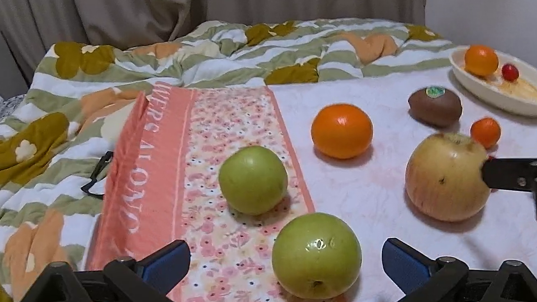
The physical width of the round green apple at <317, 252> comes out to 52 mm.
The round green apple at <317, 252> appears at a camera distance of 163 mm.
